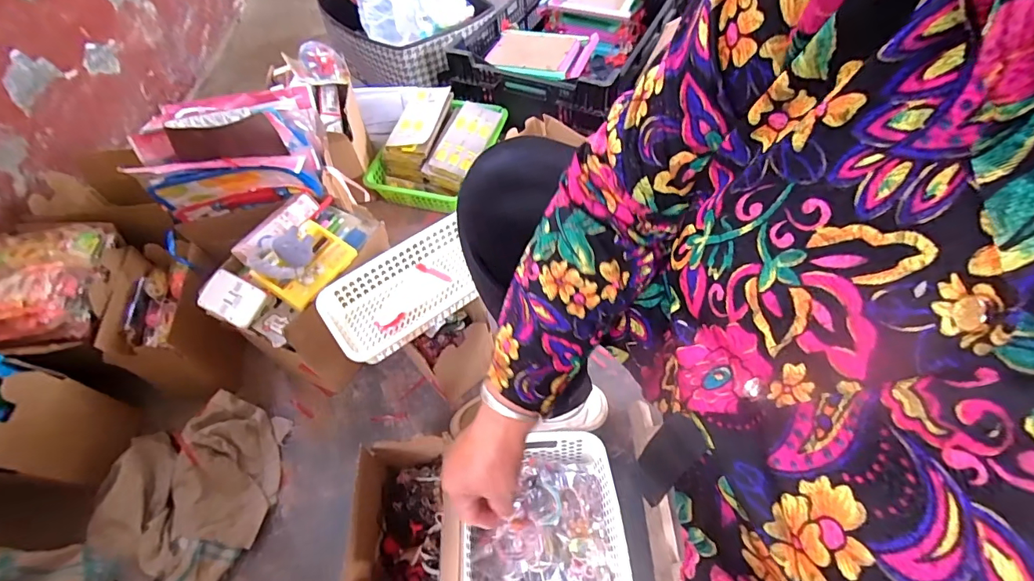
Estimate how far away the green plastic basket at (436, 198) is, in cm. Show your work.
Opposite edges: (466, 102), (400, 205)
Actual size ≈ 27.3 cm
Apparent size = √((466 − 400)² + (205 − 102)²) = 122 px
Focal length ≈ 460 px
Depth = focal length × actual size / apparent size = 460 × 27.3 / 122 = 102.9 cm
